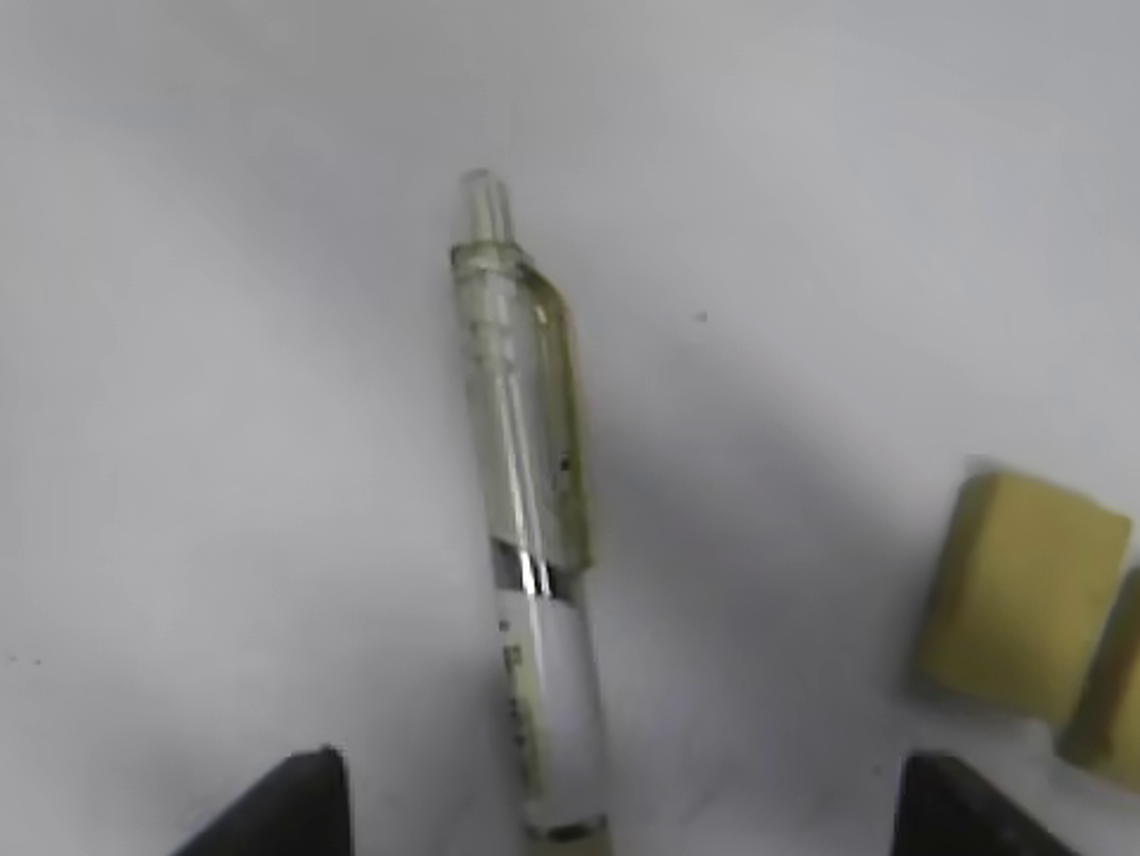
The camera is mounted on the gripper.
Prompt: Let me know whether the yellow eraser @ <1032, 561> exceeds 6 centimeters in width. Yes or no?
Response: no

